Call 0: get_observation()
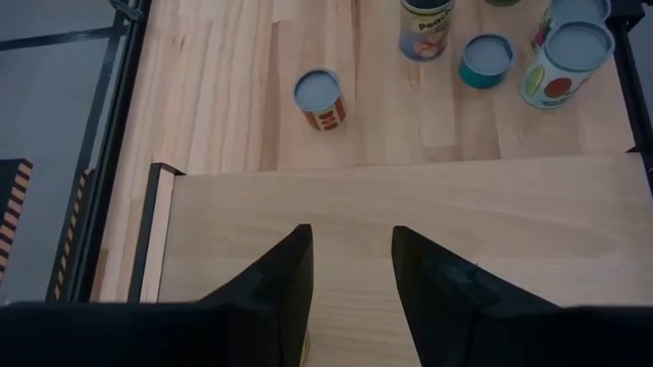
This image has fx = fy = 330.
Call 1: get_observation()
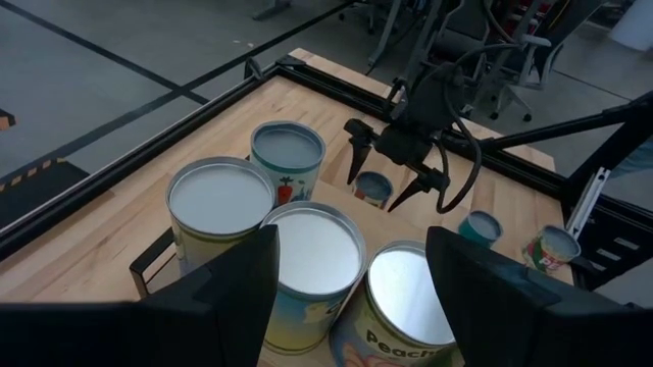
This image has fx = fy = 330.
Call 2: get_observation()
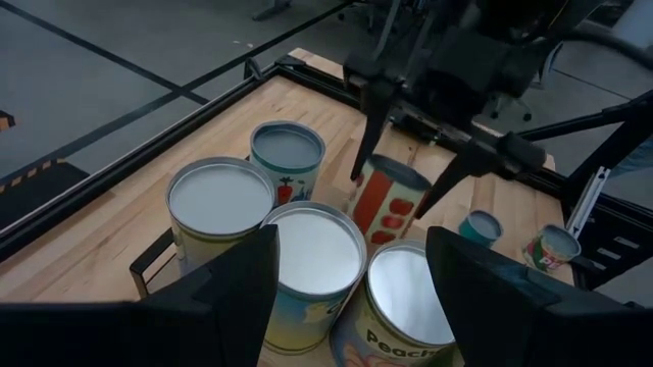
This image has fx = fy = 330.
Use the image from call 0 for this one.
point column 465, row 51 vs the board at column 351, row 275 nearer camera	the board at column 351, row 275
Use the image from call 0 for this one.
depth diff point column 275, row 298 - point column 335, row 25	-0.46 metres
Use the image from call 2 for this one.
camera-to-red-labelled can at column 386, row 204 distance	0.28 metres
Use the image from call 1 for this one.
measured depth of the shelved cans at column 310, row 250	0.18 metres
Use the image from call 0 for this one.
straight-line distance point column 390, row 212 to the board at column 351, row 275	0.06 metres
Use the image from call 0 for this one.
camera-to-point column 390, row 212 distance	0.28 metres
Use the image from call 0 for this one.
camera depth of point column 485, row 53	0.43 metres
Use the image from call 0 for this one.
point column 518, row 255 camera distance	0.25 metres
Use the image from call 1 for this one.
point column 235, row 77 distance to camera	2.52 metres
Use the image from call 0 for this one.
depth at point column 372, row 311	0.26 metres
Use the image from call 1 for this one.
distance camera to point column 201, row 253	0.21 metres
